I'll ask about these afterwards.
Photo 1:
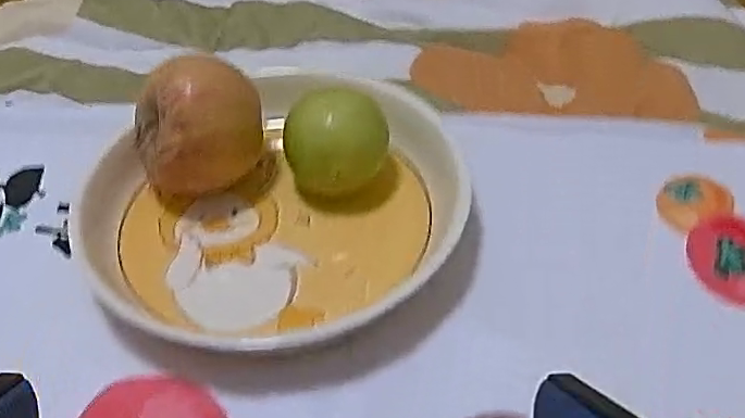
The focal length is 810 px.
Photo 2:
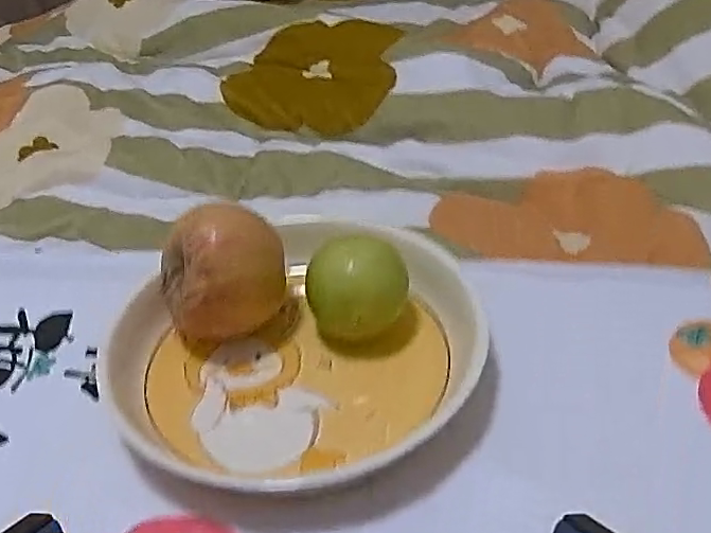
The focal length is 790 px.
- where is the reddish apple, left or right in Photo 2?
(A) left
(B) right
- (A) left
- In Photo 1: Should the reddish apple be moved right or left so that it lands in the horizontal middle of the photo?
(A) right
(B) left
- (A) right
